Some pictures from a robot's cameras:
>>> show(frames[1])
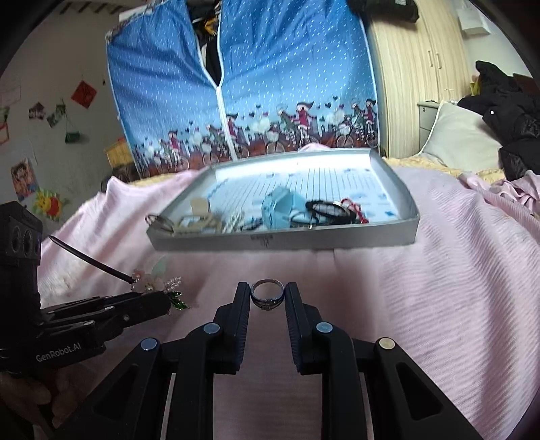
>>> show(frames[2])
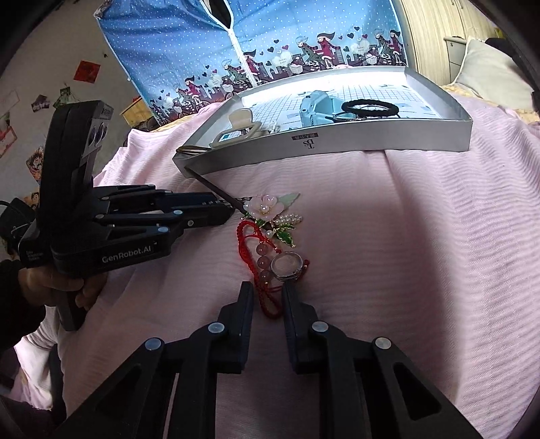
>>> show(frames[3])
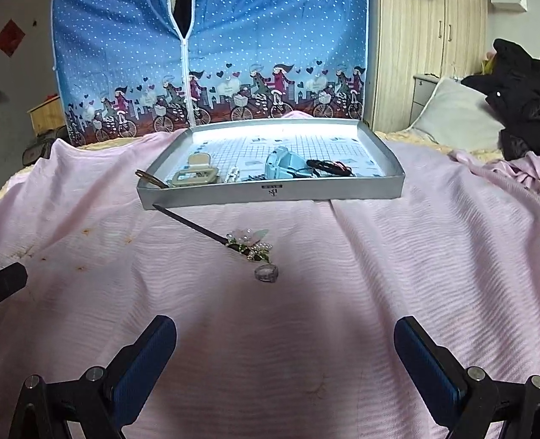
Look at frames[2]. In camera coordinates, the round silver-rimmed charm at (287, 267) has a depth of 119 mm.
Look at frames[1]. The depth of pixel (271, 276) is 196 mm.
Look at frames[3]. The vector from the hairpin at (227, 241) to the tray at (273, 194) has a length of 84 mm.
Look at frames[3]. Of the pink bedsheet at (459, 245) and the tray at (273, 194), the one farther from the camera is the tray.
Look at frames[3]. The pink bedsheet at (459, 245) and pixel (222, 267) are 230 mm apart.
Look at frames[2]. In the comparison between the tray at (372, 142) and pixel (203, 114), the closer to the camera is the tray at (372, 142).
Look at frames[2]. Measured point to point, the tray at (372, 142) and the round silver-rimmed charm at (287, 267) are 129 mm apart.
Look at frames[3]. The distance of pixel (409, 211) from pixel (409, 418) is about 229 mm.
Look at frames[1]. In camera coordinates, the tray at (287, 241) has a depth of 209 mm.
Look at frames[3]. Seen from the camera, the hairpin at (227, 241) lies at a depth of 256 mm.
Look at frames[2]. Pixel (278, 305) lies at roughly 108 mm from the camera.
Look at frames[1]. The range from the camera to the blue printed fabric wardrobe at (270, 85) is 780 mm.
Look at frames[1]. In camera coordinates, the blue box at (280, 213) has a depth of 226 mm.
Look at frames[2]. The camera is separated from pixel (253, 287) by 110 mm.
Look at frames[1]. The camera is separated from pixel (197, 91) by 841 mm.
